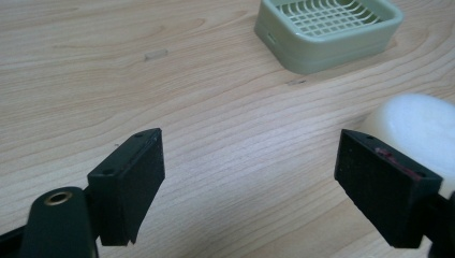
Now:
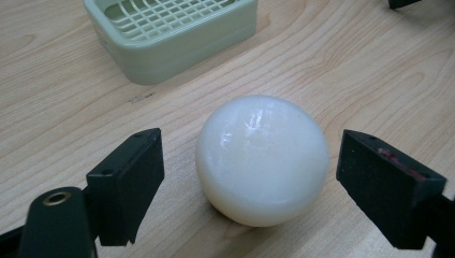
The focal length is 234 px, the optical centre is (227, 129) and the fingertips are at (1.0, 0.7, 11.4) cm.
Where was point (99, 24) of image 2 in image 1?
[276, 17]
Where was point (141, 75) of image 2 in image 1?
[299, 64]
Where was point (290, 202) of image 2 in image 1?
out of view
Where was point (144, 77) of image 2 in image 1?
[300, 67]
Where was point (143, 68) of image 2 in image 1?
[304, 58]
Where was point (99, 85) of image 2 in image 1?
[260, 66]
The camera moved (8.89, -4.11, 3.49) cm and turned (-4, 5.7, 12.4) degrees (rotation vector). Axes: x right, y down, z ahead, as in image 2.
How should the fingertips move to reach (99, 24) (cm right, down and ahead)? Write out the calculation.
In image 1: (276, 17)
Lens distortion: small
With the camera's turn undone = (276, 17) rotated by (4, -5.7, -12.4) degrees = (226, -8)
Parallax in x = 226 − 99 = 127 px
Pixels from centre = 226 − 227 = -1 px
Depth = (focal length × move right − pixels from centre × move ahead) ÷ parallax = (234 × 8.89 − (-1) × 3.49) ÷ 127 = (2080.26 − (-3.49)) ÷ 127 = 2083.75 ÷ 127 = 16.4 cm
Right of the camera = (x − centre x) × depth ÷ focal length = (99 − 227) × 16.4 ÷ 234 = -9.0 cm
Down from the camera = (y − centre y) × depth ÷ focal length = (24 − 129) × 16.4 ÷ 234 = -7.4 cm
Offset = (right, down, depth) − fingertips = (-9.0, -7.4, 16.4) − (1.0, 0.7, 11.4) = (-10.0, -8.1, 5.0) cm
Between the fingers? no
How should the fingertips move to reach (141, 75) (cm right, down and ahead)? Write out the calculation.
In image 1: (299, 64)
Lens distortion: small
With the camera's turn undone = (299, 64) rotated by (4, -5.7, -12.4) degrees = (259, 36)
Parallax in x = 259 − 141 = 118 px
Pixels from centre = 259 − 227 = 32 px
Depth = (focal length × move right − pixels from centre × move ahead) ÷ parallax = (234 × 8.89 − 32 × 3.49) ÷ 118 = (2080.26 − 111.68) ÷ 118 = 1968.58 ÷ 118 = 16.7 cm
Right of the camera = (x − centre x) × depth ÷ focal length = (141 − 227) × 16.7 ÷ 234 = -6.1 cm
Down from the camera = (y − centre y) × depth ÷ focal length = (75 − 129) × 16.7 ÷ 234 = -3.9 cm
Offset = (right, down, depth) − fingertips = (-6.1, -3.9, 16.7) − (1.0, 0.7, 11.4) = (-7.1, -4.6, 5.3) cm
Between the fingers? no
